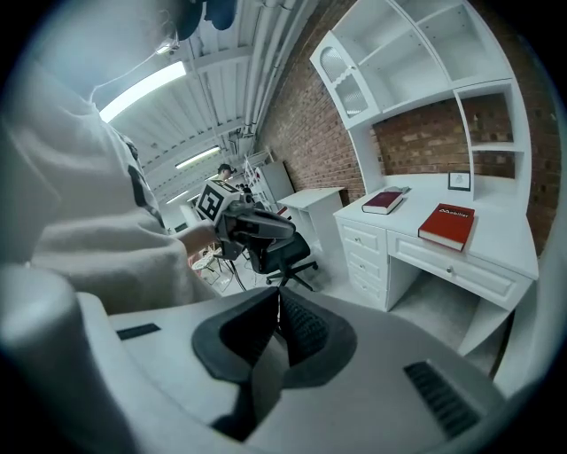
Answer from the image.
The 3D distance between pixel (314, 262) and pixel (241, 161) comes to 4.22 m.
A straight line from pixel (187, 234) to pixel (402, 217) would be 0.82 m long.
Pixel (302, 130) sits 1.70 m from the camera.
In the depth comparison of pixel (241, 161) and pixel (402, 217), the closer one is pixel (402, 217).
